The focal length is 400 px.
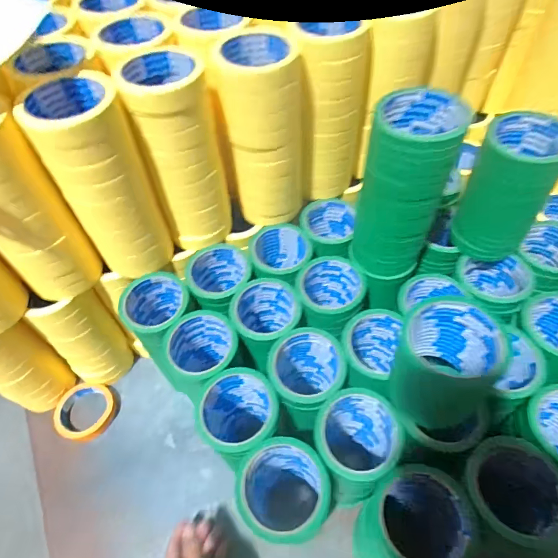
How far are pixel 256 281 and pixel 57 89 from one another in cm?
31.6

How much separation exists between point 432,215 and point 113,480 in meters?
0.608

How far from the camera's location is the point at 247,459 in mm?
421

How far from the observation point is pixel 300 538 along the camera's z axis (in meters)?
0.375

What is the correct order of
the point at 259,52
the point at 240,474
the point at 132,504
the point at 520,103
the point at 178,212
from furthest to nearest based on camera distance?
the point at 520,103 → the point at 132,504 → the point at 178,212 → the point at 259,52 → the point at 240,474

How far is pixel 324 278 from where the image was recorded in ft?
1.954

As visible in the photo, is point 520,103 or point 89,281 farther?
point 520,103

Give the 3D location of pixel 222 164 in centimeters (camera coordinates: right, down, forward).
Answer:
(-7.5, -15.2, 52.9)

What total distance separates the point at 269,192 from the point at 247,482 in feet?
1.223

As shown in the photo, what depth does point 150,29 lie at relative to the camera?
508mm

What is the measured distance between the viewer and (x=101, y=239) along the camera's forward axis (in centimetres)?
51.6

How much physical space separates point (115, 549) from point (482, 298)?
624 millimetres

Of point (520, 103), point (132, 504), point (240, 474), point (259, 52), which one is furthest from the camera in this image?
point (520, 103)

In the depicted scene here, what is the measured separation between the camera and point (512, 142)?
48.9cm

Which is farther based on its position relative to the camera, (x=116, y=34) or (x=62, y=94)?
(x=116, y=34)

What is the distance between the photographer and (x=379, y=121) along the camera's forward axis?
1.317 feet

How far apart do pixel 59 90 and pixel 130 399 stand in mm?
493

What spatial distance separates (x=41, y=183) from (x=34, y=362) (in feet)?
1.045

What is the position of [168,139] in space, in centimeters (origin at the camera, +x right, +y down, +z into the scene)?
(-12.6, -16.0, 45.5)

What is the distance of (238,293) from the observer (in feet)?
1.759

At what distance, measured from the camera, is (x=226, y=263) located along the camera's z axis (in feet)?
2.040

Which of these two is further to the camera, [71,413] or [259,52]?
[71,413]

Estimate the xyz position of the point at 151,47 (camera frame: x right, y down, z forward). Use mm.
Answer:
(-152, -276, 474)
